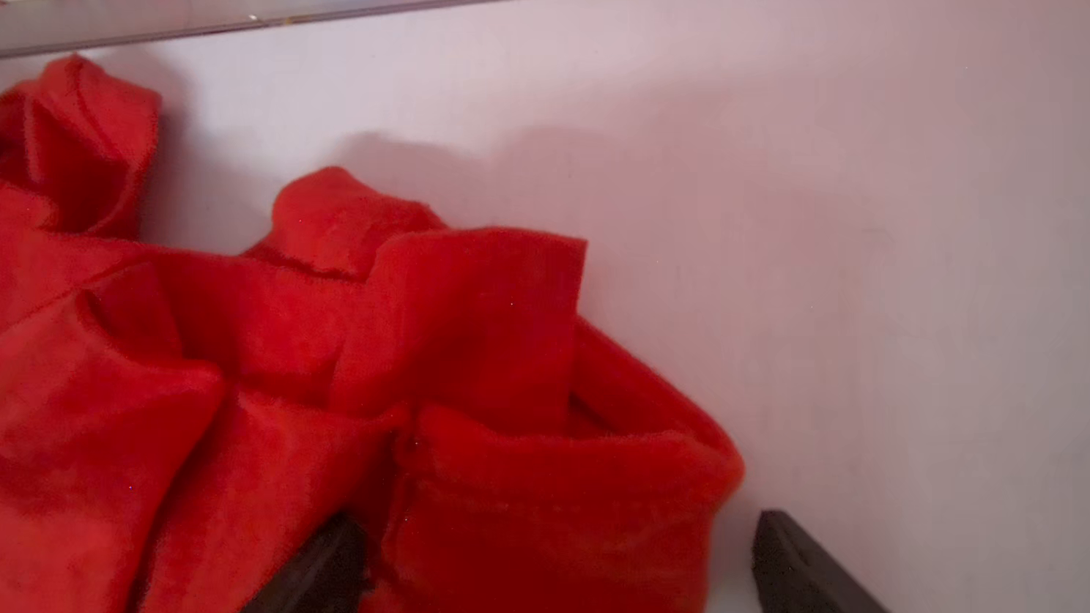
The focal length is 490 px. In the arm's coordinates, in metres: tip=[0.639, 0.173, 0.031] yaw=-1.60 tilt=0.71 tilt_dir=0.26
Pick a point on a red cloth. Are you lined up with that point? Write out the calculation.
Red cloth: pixel (138, 408)
Where the gripper would land if lowered vertically: (565, 519)
Error right in the image ~ -0.075 m
Error up in the image ~ 0.023 m
Image right, in the arm's axes = (cos(yaw), sin(yaw)) = (cos(-1.60), sin(-1.60)) = (-0.029, -1.000)
Image up, in the arm's axes = (-sin(yaw), cos(yaw)) = (1.000, -0.029)
Move = error right * image right + error up * image up = -0.075 * (-0.029, -1.000) + 0.023 * (1.000, -0.029) = (0.025, 0.074) m
Goal = tip + move = (0.639, 0.173) + (0.025, 0.074) = (0.664, 0.247) m
Distance to move = sqrt(0.025**2 + 0.074**2) = 0.078 m
Lined up (within 0.02 m)? 0.078 >= 0.02, so no
